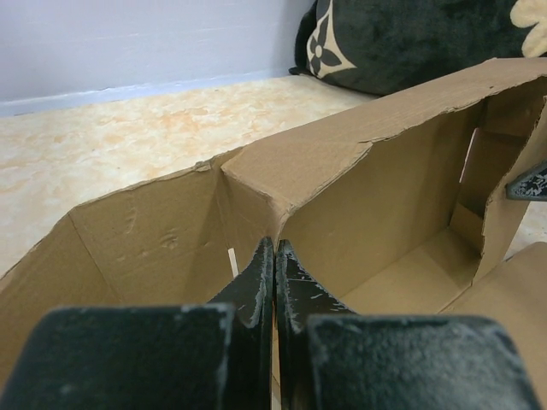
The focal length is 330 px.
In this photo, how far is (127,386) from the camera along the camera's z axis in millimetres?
30

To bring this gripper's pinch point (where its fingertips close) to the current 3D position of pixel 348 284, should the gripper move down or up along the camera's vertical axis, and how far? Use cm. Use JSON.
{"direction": "down", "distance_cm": 5.3}

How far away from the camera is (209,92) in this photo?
0.588 meters

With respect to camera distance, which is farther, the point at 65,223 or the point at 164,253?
the point at 164,253

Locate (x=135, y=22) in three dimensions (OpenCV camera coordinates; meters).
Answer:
(-0.225, -0.289, 0.522)

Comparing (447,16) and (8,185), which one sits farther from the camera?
(447,16)

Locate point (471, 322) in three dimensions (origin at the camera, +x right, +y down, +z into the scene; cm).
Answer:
(1.9, 1.2, 3.3)

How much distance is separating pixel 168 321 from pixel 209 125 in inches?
19.92

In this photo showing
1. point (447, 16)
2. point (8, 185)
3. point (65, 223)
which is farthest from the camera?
point (447, 16)

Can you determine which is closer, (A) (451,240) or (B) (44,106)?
(A) (451,240)

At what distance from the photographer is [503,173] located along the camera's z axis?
11.46 inches

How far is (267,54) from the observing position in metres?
0.648

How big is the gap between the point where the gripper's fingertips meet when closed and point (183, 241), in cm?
6.6

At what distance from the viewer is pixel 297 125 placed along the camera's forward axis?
0.527 metres

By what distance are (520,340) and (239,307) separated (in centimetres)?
31.4

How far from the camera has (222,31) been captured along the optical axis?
0.586 m

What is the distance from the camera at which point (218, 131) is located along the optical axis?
0.501m

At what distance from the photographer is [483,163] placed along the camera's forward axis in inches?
12.05

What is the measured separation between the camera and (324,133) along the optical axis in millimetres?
184

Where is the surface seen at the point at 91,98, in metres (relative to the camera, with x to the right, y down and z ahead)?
(-0.310, -0.177, 0.548)

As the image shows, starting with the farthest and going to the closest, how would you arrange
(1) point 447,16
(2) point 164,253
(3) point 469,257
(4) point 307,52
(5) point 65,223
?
(4) point 307,52 > (1) point 447,16 > (3) point 469,257 > (2) point 164,253 > (5) point 65,223

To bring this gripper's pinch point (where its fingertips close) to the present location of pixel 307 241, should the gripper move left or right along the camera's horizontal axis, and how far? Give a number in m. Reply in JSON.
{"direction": "right", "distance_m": 0.020}

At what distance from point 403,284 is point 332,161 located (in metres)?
0.211

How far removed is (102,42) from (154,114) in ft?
0.463

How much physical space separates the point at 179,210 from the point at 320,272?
5.33 inches

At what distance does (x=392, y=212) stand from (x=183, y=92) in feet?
1.465

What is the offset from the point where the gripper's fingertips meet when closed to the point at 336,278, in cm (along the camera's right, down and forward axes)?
(4.9, 4.3, 13.6)
